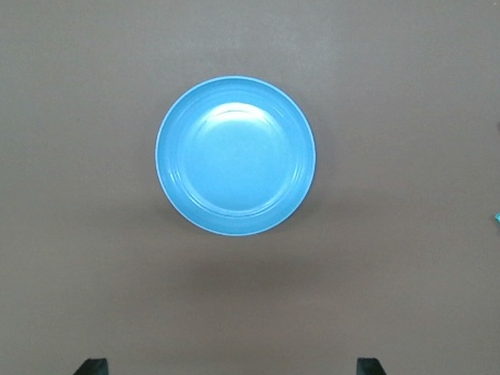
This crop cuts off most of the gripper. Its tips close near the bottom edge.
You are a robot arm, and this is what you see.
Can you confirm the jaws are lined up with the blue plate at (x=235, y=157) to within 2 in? No.
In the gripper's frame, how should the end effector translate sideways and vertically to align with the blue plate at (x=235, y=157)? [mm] 22 mm left, 94 mm up.
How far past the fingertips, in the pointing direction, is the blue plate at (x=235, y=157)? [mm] 383 mm.
